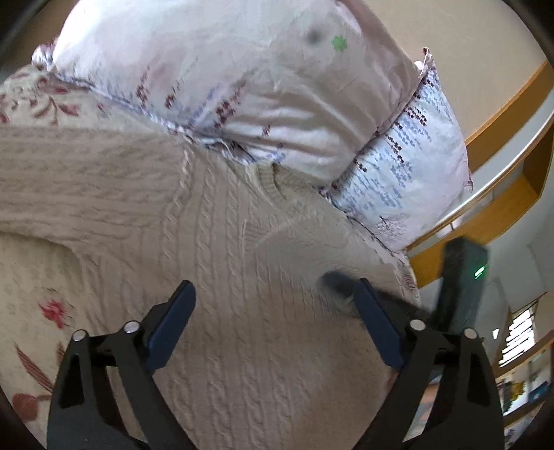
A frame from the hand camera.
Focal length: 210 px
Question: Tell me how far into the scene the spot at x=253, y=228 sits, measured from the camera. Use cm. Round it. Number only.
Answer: 23

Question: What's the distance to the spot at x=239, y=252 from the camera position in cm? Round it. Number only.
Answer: 20

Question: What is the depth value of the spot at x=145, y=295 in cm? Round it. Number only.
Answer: 11

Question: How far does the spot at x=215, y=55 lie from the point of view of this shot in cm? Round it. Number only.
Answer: 16

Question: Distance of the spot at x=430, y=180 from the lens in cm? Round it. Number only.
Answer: 40

